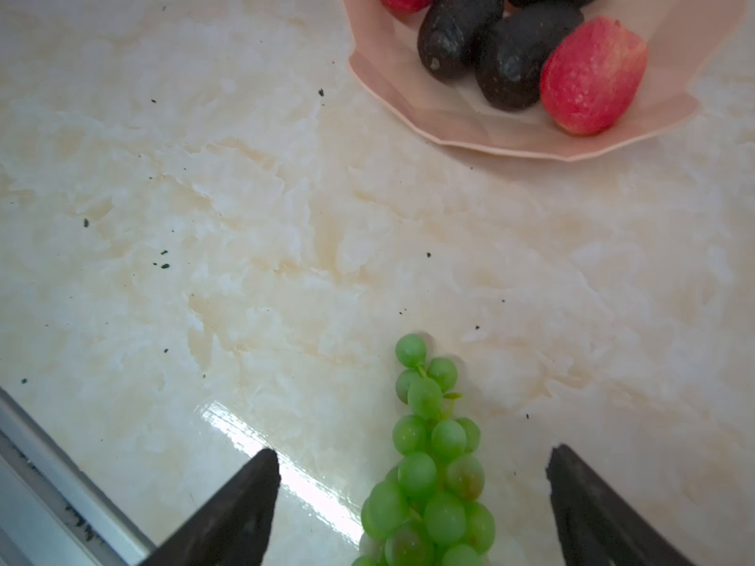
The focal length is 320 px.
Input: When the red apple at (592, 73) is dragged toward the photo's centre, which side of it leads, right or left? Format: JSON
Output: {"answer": "left"}
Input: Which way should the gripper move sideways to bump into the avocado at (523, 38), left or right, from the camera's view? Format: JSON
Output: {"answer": "right"}
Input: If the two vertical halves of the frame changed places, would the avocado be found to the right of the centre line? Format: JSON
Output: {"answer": "no"}
